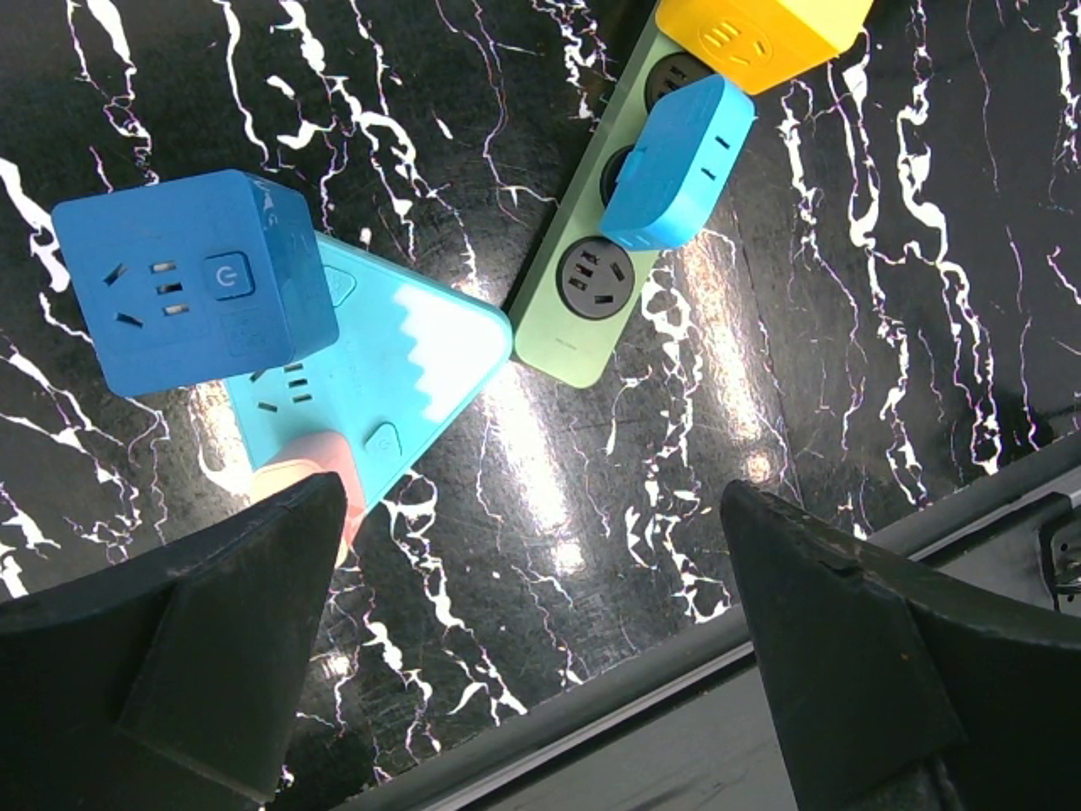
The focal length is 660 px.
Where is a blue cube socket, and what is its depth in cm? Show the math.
Location: (196, 271)
Opposite edges: (176, 182), (218, 376)
Apparent size = √((218 - 176)² + (376 - 182)²) = 198 px
Real size ≈ 5.7 cm
Depth = focal length × real size / apparent size = 660 × 5.7 / 198 = 19.0 cm
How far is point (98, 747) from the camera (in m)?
0.067
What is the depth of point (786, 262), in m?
0.352
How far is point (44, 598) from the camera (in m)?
0.078
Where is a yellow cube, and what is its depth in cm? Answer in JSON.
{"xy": [760, 43], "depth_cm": 25.7}
